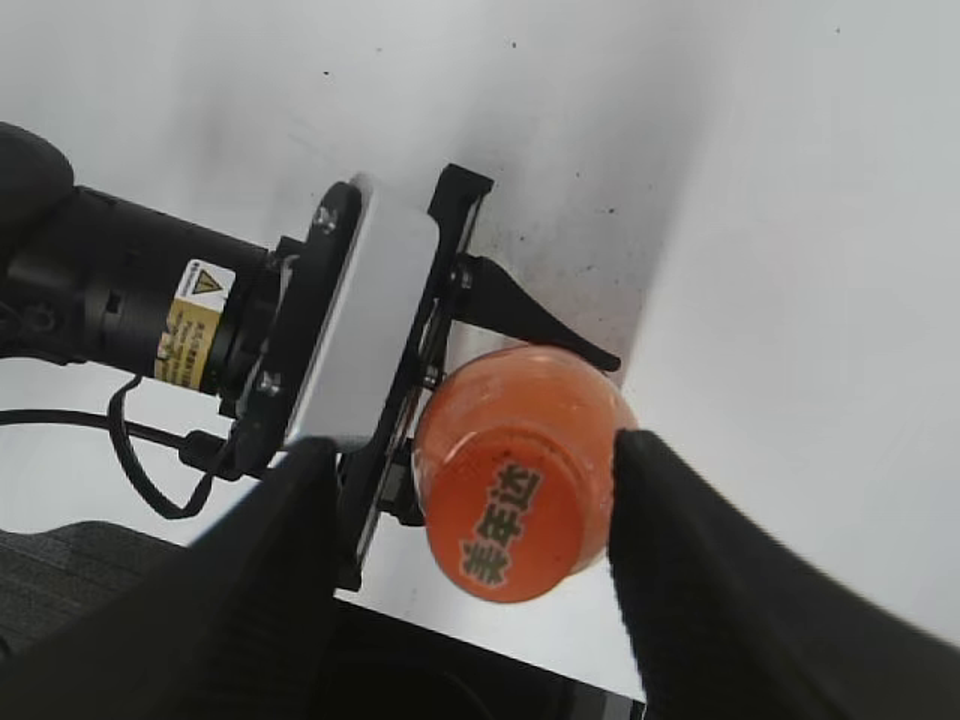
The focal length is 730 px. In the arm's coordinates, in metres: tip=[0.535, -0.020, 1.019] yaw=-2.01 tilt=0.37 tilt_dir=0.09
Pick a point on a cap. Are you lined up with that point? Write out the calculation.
Cap: pixel (518, 524)
Going straight down, the gripper lands at: (505, 435)
Error right in the image ≈ 0.003 m
Error up in the image ≈ -0.018 m
Image right, in the arm's axes = (cos(yaw), sin(yaw)) = (cos(-2.01), sin(-2.01)) = (-0.425, -0.905)
Image up, in the arm's axes = (-sin(yaw), cos(yaw)) = (0.905, -0.425)
Move = error right × image right + error up × image up = 0.003 × (-0.425, -0.905) + (-0.018) × (0.905, -0.425) = (-0.018, 0.005) m
Goal = tip + move = (0.535, -0.020) + (-0.018, 0.005) = (0.517, -0.015) m
Distance to move = √((-0.018)² + 0.005²) = 0.019 m
Lined up (within 0.02 m)? 0.019 < 0.02, so yes
